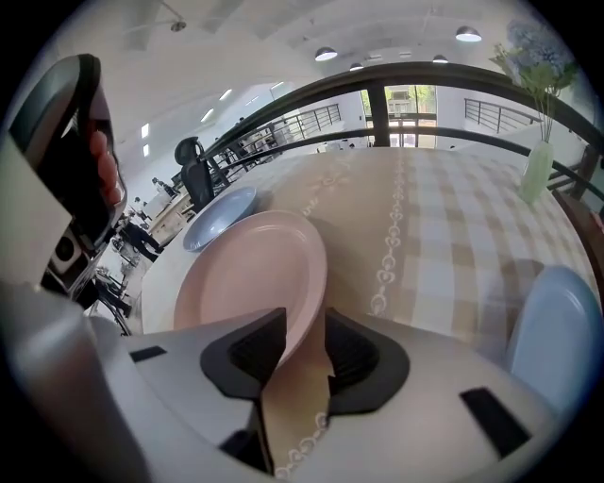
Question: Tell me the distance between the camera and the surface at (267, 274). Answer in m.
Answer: 0.206 m

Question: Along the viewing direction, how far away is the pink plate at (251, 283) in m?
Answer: 0.204 m

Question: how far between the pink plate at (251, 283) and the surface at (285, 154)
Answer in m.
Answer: 4.338 m

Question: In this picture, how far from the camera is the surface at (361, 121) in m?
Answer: 5.342 m

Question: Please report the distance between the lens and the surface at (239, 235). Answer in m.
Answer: 0.266 m

